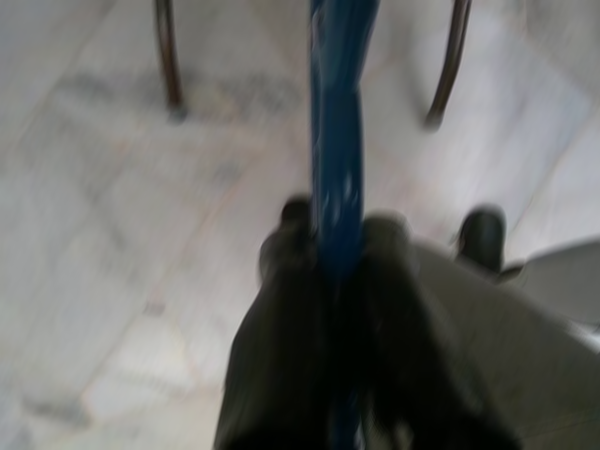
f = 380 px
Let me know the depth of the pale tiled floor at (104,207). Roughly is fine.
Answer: Approx. 59 cm
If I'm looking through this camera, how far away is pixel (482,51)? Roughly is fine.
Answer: Approx. 58 cm
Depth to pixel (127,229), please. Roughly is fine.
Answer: Approx. 60 cm
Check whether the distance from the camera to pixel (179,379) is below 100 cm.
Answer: Yep
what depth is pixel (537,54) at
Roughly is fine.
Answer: Approx. 58 cm
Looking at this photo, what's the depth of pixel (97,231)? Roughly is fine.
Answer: Approx. 60 cm
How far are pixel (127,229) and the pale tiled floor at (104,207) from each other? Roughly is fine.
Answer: Approx. 5 cm
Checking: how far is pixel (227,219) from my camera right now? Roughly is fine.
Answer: Approx. 59 cm
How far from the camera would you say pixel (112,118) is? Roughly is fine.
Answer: Approx. 58 cm
